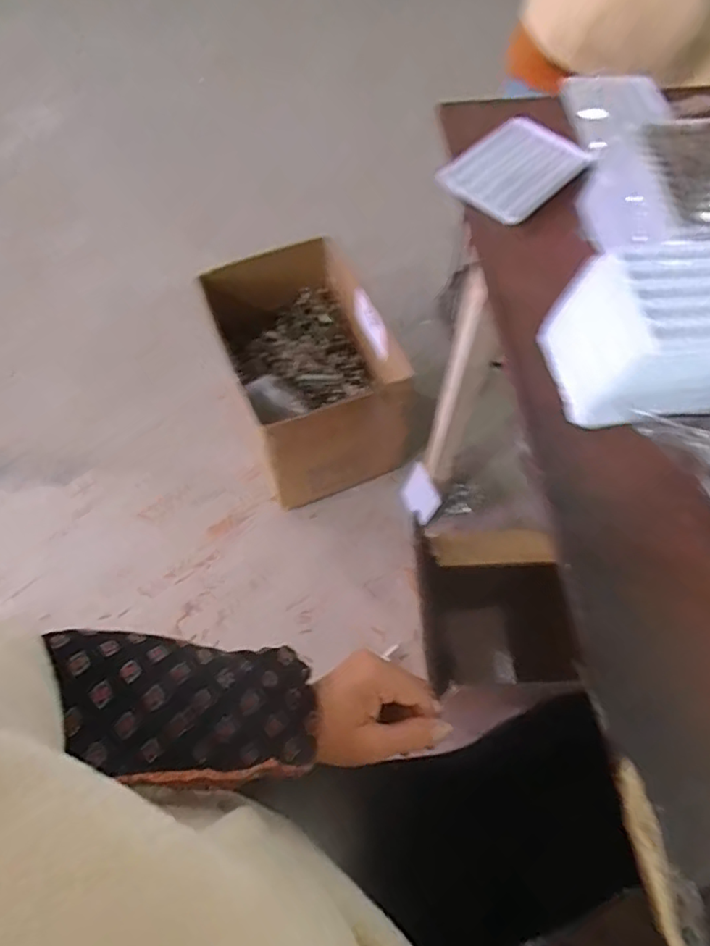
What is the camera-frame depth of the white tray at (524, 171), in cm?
57.7
